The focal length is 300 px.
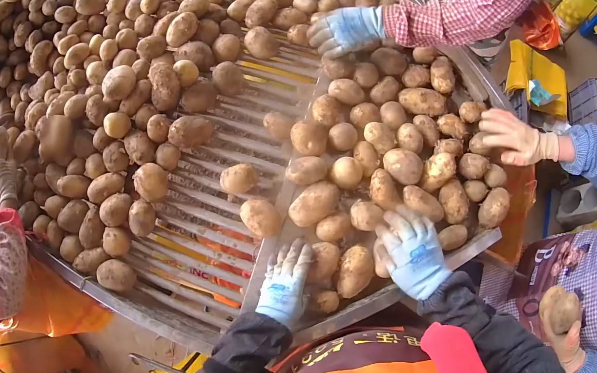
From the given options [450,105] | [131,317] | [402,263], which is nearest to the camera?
[402,263]

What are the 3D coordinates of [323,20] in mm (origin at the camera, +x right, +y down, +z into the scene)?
(48, -312, 502)

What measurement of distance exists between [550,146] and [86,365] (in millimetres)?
2076

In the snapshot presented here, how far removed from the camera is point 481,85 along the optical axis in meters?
0.551

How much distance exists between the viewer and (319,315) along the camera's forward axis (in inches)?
18.34

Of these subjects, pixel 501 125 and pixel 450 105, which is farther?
pixel 450 105

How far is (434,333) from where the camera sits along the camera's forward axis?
0.275m

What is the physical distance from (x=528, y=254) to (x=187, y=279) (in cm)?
84.8

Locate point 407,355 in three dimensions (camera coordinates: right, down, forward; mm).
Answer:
(113, 176, 260)

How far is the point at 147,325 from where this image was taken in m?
0.449

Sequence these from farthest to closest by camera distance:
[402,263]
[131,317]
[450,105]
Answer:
[450,105] > [131,317] > [402,263]

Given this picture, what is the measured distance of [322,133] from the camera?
0.522m

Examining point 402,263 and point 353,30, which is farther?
point 353,30

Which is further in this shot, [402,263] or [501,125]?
[501,125]

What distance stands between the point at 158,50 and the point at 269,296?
538mm

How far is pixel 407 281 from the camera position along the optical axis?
1.288 feet

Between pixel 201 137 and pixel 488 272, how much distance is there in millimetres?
942

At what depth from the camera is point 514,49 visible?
109.6 cm

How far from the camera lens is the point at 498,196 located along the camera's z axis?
1.604 feet

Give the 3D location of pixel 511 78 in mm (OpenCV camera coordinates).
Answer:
(1041, -517, 1115)

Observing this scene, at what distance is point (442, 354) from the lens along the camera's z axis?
24.0 cm

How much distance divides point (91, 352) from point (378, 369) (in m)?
1.743

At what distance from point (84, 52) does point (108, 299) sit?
563 mm
